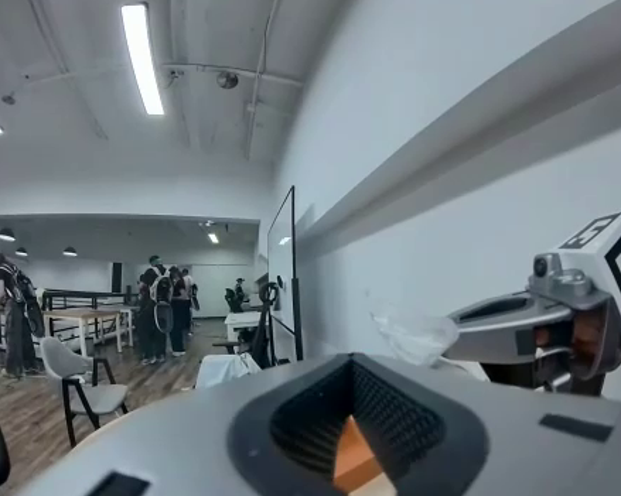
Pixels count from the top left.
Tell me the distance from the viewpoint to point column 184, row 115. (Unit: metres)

Around 2.41 m.

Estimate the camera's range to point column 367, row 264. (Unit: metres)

Around 1.02 m.

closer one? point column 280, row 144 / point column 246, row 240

Point column 280, row 144.

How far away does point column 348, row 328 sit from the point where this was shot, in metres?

Around 1.18 m.

